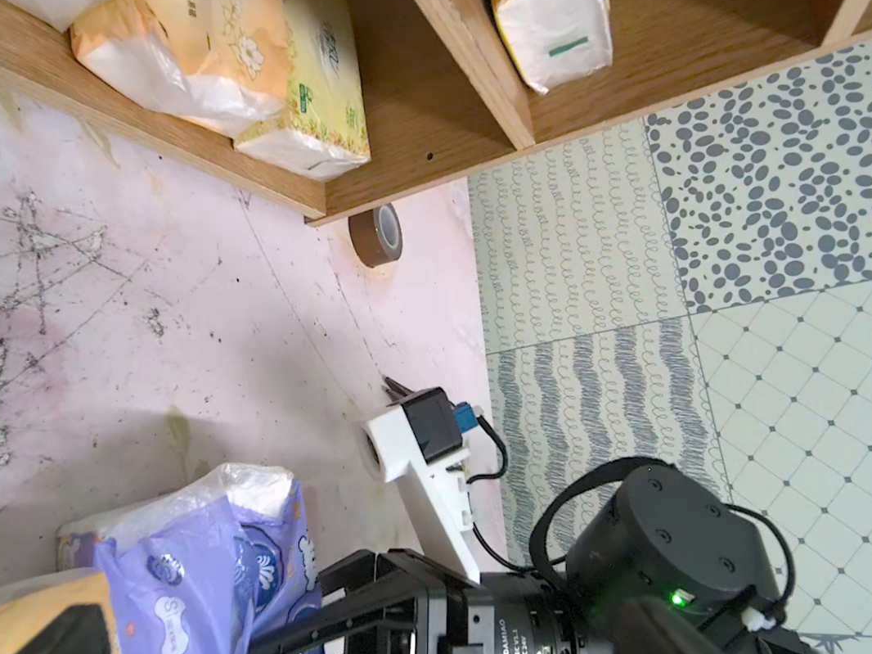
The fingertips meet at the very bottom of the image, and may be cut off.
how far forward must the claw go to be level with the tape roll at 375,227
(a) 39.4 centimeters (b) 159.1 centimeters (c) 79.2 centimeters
a
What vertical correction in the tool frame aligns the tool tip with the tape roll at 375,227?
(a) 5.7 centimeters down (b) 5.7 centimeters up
a
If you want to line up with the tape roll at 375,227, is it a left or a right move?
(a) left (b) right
b
